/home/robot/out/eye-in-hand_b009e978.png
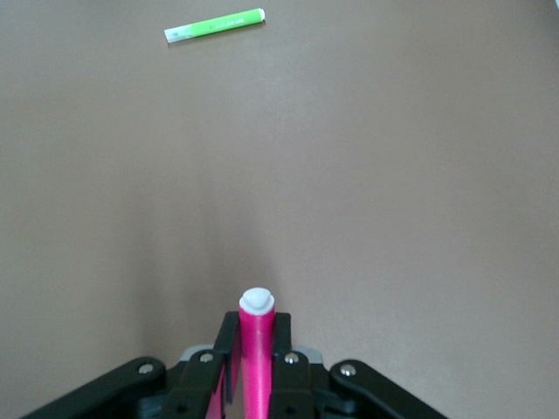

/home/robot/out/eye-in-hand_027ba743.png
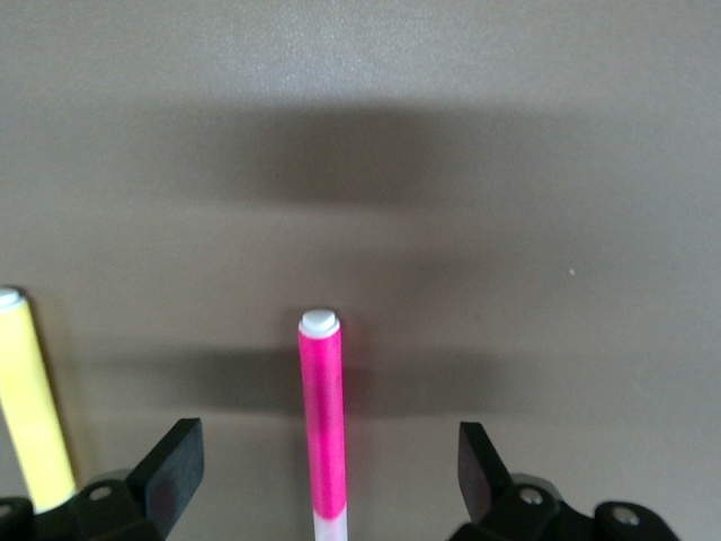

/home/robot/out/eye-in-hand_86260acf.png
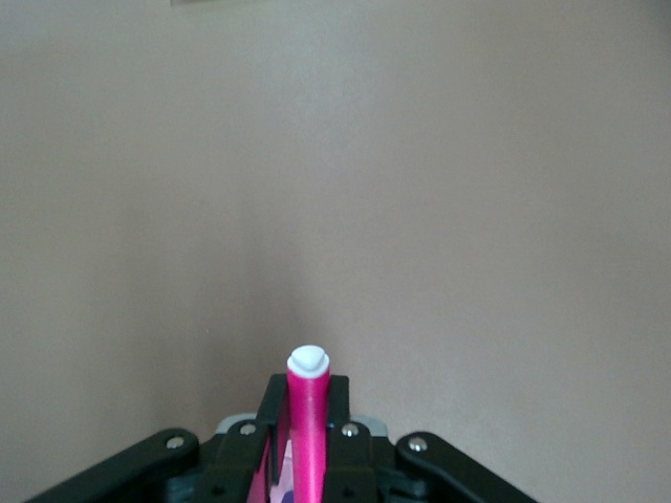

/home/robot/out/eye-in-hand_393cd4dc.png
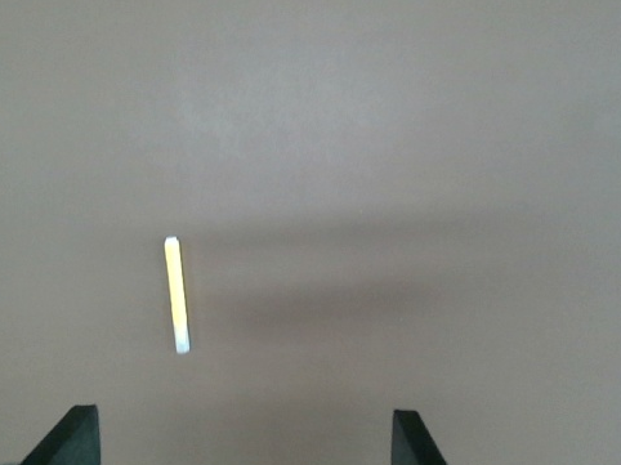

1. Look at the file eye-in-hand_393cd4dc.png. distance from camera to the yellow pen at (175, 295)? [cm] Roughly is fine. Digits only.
56
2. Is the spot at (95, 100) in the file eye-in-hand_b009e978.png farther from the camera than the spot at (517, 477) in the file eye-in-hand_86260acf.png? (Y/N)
Y
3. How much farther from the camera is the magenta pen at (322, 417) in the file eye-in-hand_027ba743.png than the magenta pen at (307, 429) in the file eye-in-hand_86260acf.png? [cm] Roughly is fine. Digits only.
3
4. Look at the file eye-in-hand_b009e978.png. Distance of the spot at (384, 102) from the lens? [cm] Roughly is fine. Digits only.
40
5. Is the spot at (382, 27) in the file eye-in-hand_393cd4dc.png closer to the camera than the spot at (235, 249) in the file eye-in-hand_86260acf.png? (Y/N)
N
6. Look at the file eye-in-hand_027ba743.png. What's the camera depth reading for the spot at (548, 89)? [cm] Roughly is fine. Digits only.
14
